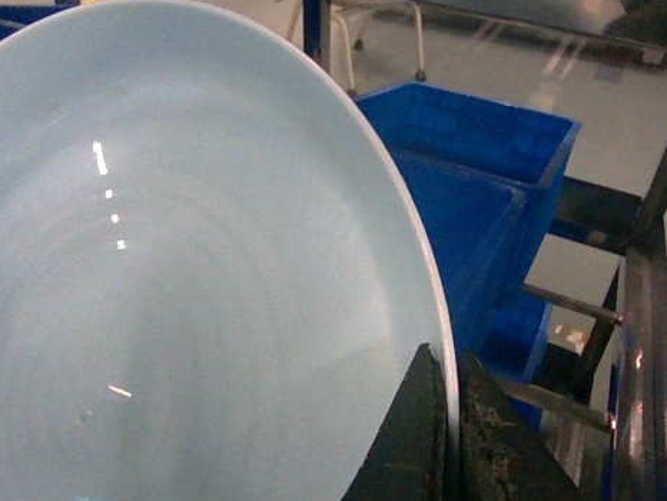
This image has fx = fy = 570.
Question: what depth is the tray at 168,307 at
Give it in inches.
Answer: 5.5

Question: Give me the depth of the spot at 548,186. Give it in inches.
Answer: 25.5

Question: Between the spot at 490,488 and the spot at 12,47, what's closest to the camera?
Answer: spot at 490,488

